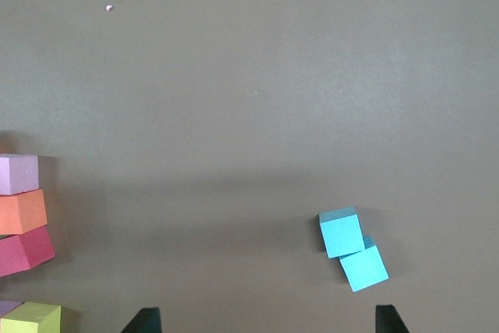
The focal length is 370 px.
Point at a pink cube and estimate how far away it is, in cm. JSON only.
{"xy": [14, 172], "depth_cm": 58.4}
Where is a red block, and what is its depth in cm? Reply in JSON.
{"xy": [19, 252], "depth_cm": 58.1}
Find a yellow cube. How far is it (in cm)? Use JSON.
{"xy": [31, 326], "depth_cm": 59.8}
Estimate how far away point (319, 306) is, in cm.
63.9
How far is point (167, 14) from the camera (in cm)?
58.0
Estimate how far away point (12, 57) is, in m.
0.598
